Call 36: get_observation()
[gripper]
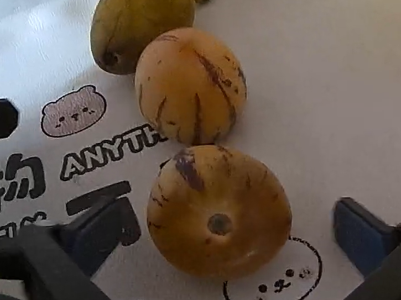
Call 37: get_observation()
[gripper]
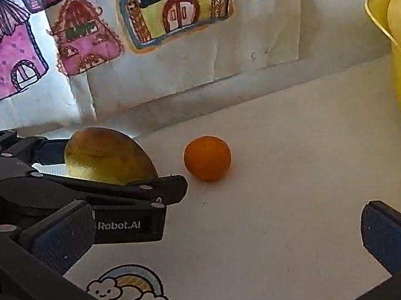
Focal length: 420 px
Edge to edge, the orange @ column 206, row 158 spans 3 centimetres.
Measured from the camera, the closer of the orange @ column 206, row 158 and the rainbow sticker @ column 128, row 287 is the rainbow sticker.
